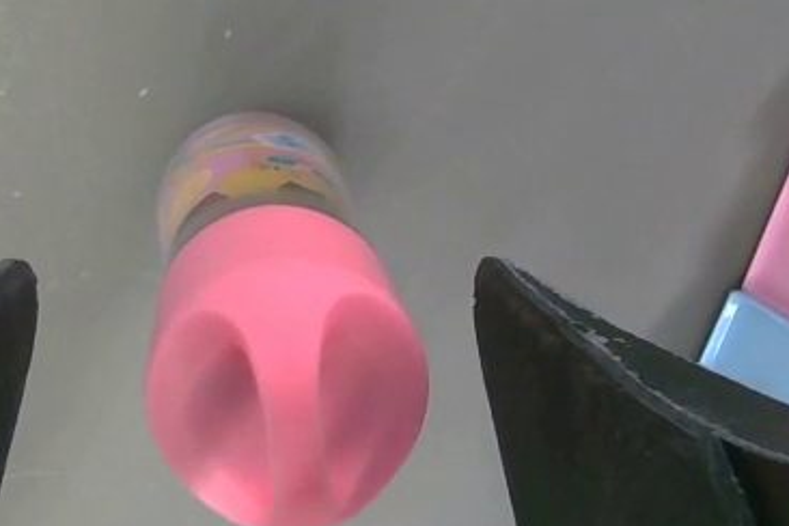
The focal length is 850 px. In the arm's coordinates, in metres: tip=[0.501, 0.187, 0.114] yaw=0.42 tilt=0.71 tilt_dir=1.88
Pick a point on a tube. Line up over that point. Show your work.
Tube: at (279, 361)
Spot straight below the gripper: (252, 276)
Offset right in the picture ~ 0.001 m
Offset up in the picture ~ 0.000 m
Picture right, in the arm's axes = (cos(yaw), sin(yaw)) = (cos(0.42), sin(0.42)) = (0.913, 0.408)
Picture up, in the arm's axes = (-sin(yaw), cos(yaw)) = (-0.408, 0.913)
Move = offset right * picture right + offset up * picture up = 0.001 * (0.913, 0.408) + 0.000 * (-0.408, 0.913) = (0.001, 0.000) m
New position = tip + move = (0.501, 0.187) + (0.001, 0.000) = (0.502, 0.187) m
Distance to move = sqrt(0.001**2 + 0.000**2) = 0.001 m
Lined up already (within 0.02 m)? 0.001 < 0.02, so yes
